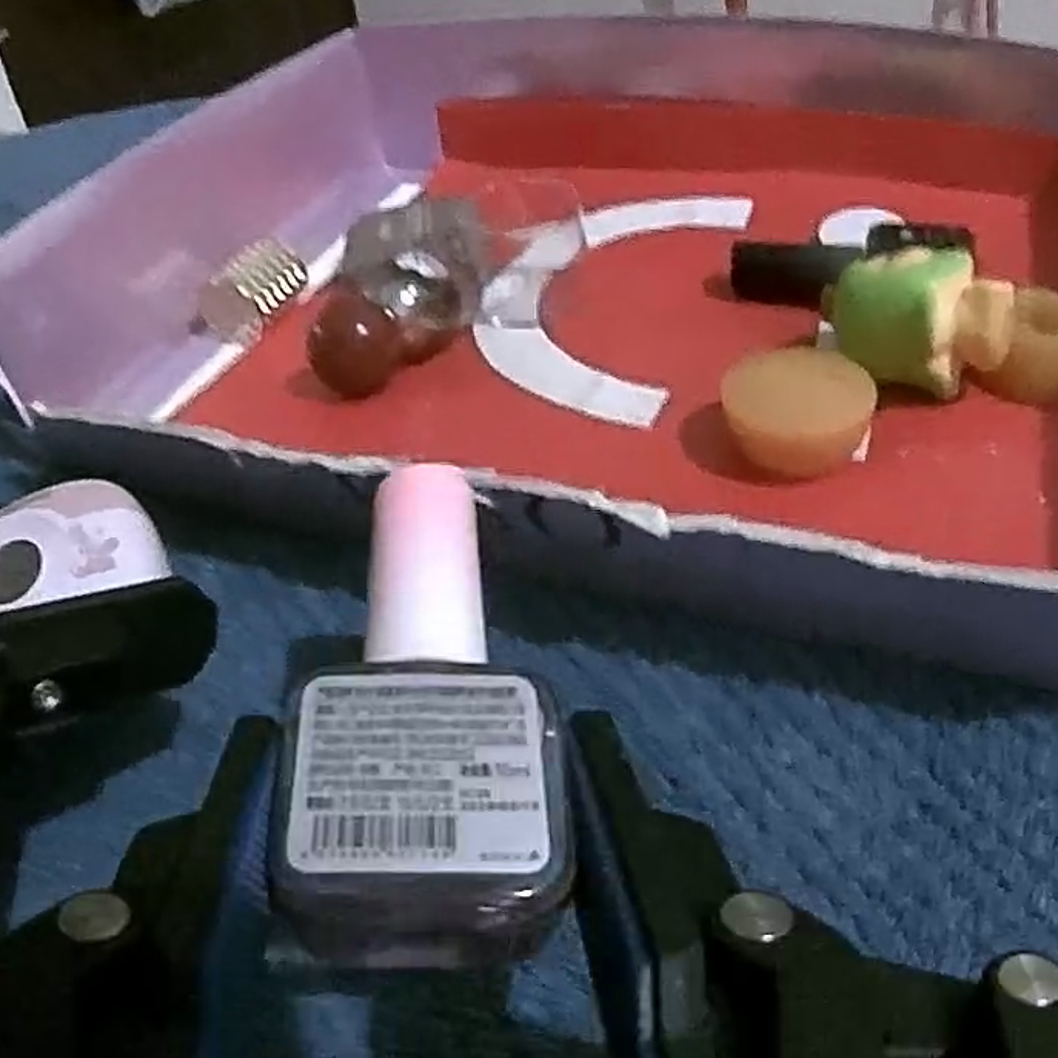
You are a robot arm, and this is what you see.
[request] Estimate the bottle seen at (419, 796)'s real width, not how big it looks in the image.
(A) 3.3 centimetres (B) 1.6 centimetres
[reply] (A)
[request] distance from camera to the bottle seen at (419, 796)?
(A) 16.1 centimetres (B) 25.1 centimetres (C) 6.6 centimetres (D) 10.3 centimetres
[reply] (D)
